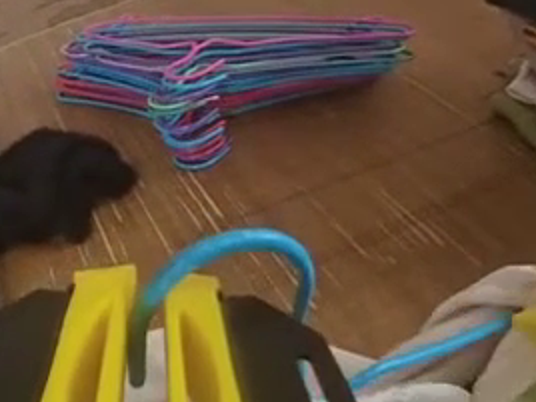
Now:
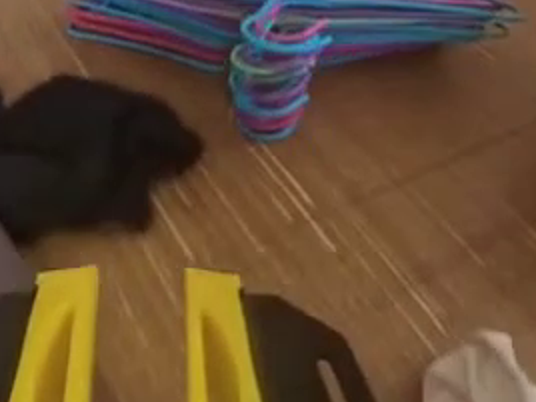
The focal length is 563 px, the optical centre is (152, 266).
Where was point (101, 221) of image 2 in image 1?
[51, 235]
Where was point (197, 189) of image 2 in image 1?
[129, 208]
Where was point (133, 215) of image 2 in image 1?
[74, 230]
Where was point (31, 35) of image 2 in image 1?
[29, 100]
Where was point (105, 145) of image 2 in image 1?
[51, 175]
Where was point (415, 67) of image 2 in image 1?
[340, 101]
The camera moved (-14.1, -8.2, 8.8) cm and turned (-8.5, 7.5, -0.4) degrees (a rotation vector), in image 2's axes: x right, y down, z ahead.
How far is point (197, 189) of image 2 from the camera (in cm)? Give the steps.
Match in image 1: (129, 208)
Lens distortion: small
With the camera's turn undone = (129, 208) rotated by (8.5, -7.5, 0.4) degrees = (53, 120)
Disparity in x = 53 - 197 = -144 px
Pixels from centre = 53 - 152 = -99 px
Depth = (focal length * move right - pixels from centre * move ahead) / disparity = (563 * (-14.1) - (-99) * 8.8) / (-144) = (-7938.3 - (-871.2)) / (-144) = -7067.1 / (-144) = 49.1 cm
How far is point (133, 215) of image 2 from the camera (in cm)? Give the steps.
Match in image 1: (74, 230)
Lens distortion: small
With the camera's turn undone = (74, 230) rotated by (8.5, -7.5, 0.4) degrees = (-5, 142)
Disparity in x = -5 - 133 = -138 px
Pixels from centre = -5 - 152 = -157 px
Depth = (focal length * move right - pixels from centre * move ahead) / disparity = (563 * (-14.1) - (-157) * 8.8) / (-138) = (-7938.3 - (-1381.6)) / (-138) = -6556.7 / (-138) = 47.5 cm
